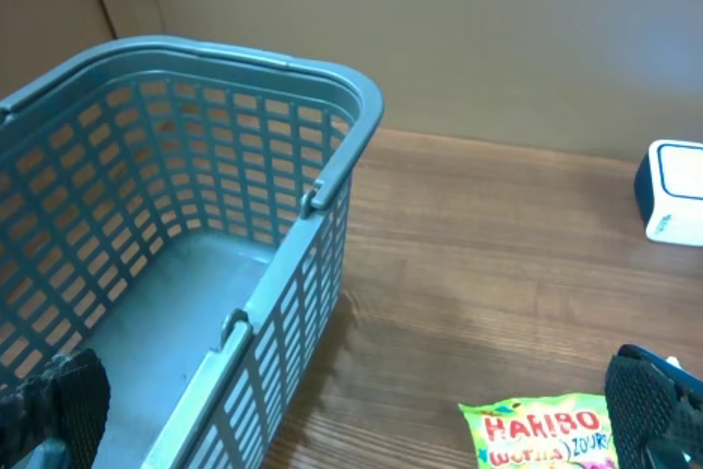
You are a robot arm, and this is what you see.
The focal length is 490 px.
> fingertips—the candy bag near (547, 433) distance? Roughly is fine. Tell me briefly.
About 417 mm straight-line.
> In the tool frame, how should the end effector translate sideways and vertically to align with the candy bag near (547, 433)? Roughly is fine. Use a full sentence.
It's 168 mm to the right and 305 mm down in the gripper's frame.
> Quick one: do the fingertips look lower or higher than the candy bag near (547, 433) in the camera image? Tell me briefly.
In the camera image, the fingertips appear higher than the candy bag near (547, 433).
